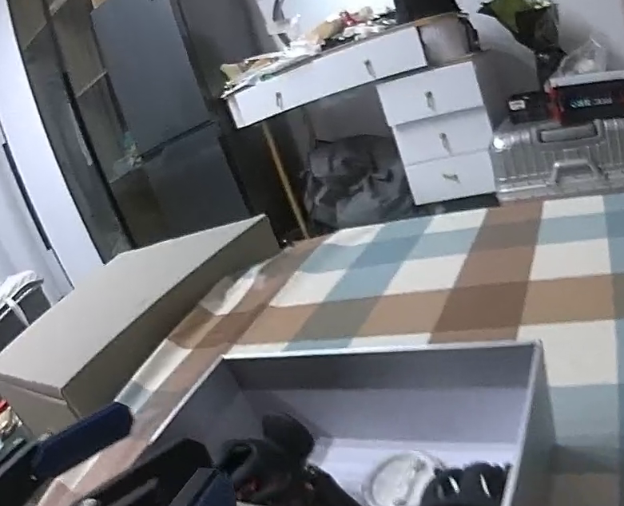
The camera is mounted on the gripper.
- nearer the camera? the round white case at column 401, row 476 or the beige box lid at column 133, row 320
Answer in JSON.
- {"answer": "round white case"}
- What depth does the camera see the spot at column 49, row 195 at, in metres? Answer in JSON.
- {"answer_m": 2.76}
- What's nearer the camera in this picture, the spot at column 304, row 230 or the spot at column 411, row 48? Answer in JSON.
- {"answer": "spot at column 411, row 48"}
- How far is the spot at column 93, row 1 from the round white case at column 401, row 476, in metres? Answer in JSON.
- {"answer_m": 2.46}
